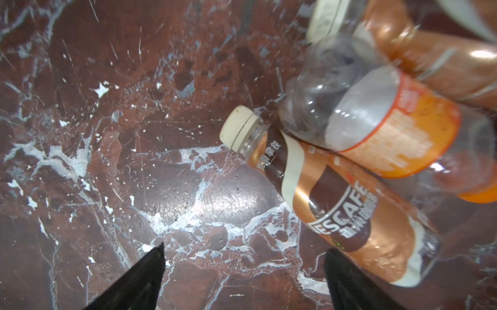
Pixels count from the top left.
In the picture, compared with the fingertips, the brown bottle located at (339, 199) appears higher.
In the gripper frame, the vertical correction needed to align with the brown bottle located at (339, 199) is 1.5 centimetres up.
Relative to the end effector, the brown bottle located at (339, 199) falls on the right.
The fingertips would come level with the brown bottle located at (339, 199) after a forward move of 2.6 centimetres.
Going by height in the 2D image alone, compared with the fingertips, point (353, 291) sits lower.
